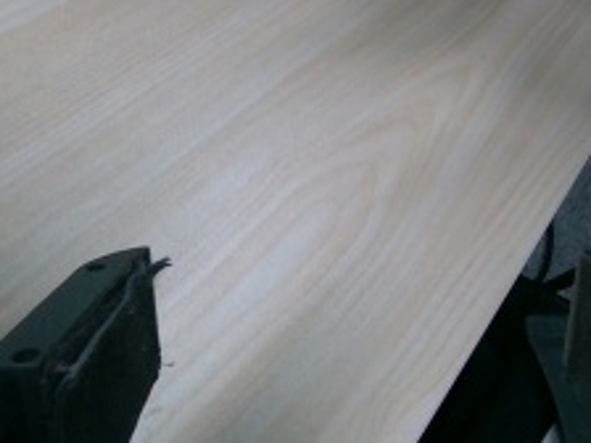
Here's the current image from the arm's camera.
(1) How distant is point column 470, row 9 from point column 40, row 51, in centimeters? A rough figure will do. Number only.
Solution: 19
(2) Point column 162, row 114 is less than 14 centimetres from camera, true?
Solution: No
(3) Determine the distance from point column 162, row 114 to point column 191, row 267. (in centimeters) A rough figure will do. Number only.
Solution: 6
